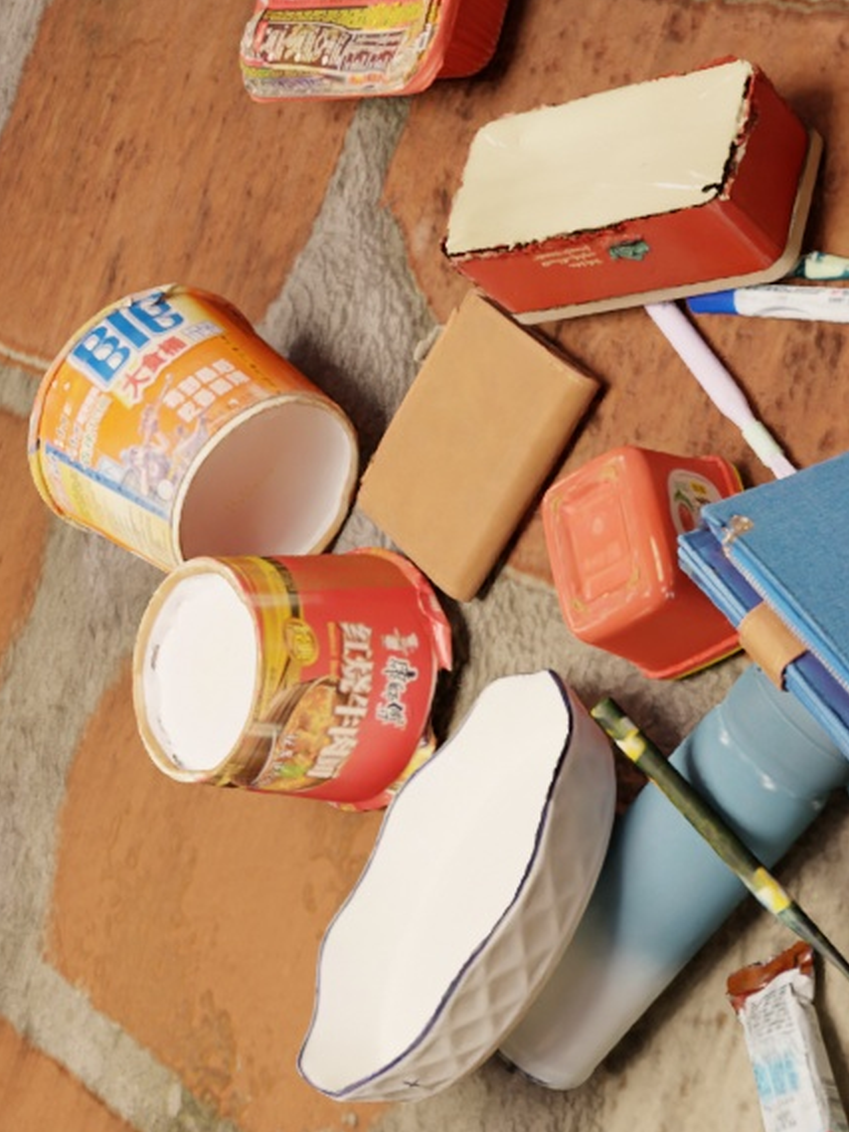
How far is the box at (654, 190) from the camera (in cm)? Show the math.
Endpoints: (442, 248), (823, 151)
Real span ≈ 18.2 cm
Apparent span = sqrt((823 - 442)^2 + (248 - 151)^2) = 393 px
Focal length ≈ 1820 px
Distance = focal length * real span / apparent span = 1820 * 18.2 / 393 = 84.3 cm
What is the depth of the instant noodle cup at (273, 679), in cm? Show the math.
Endpoints: (132, 667), (452, 667)
Real span ≈ 16.0 cm
Apparent span = 452 - 132 = 320 px
Distance = focal length * real span / apparent span = 1820 * 16.0 / 320 = 91.0 cm
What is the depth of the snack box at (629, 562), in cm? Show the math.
Endpoints: (650, 449), (650, 678)
Real span ≈ 10.1 cm
Apparent span = 678 - 449 = 229 px
Distance = focal length * real span / apparent span = 1820 * 10.1 / 229 = 80.3 cm
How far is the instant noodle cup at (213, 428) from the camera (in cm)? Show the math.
Endpoints: (27, 436), (357, 436)
Real span ≈ 17.6 cm
Apparent span = 357 - 27 = 330 px
Distance = focal length * real span / apparent span = 1820 * 17.6 / 330 = 97.1 cm
